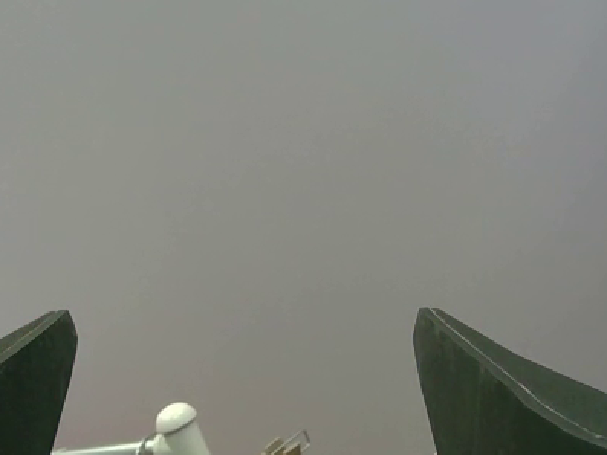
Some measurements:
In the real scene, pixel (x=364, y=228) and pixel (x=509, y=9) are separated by 0.279 metres, point to point.
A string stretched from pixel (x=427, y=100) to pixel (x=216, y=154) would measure 0.260 metres.
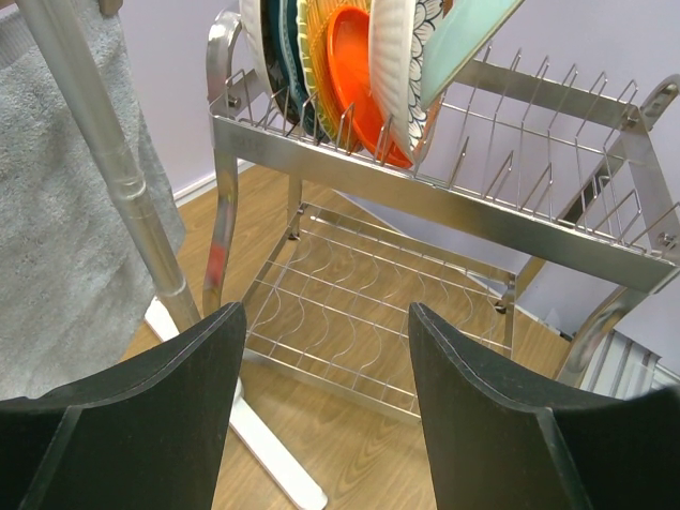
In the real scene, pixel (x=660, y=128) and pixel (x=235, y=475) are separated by 0.644 metres, point to point.
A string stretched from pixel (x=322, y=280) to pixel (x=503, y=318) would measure 0.301 metres.
